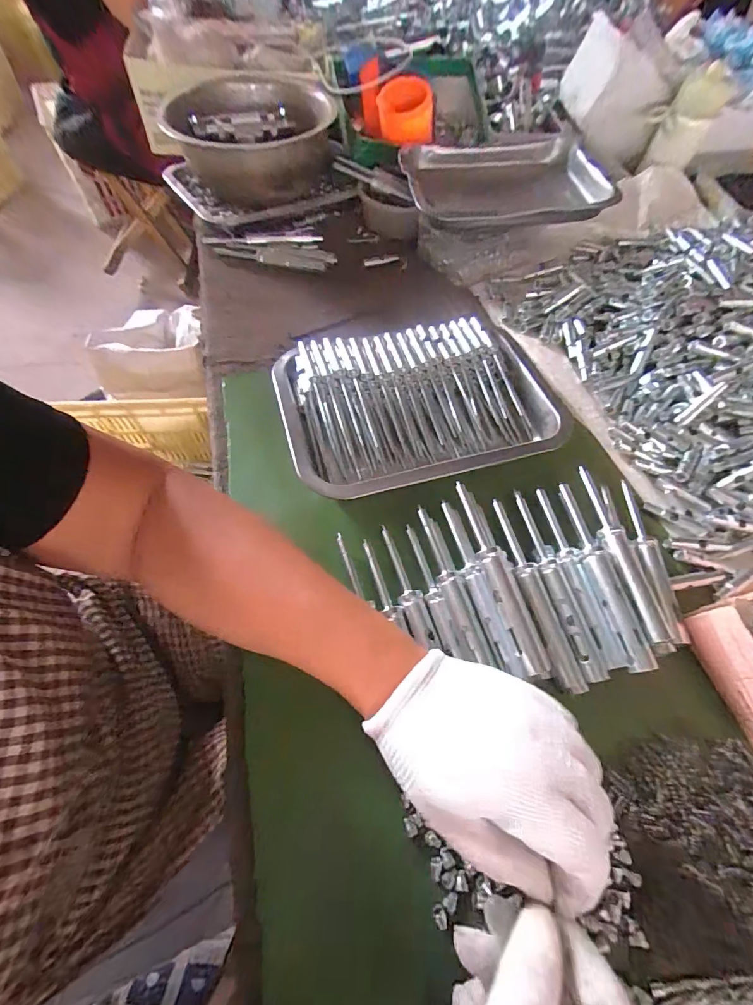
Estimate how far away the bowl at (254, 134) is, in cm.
55.7
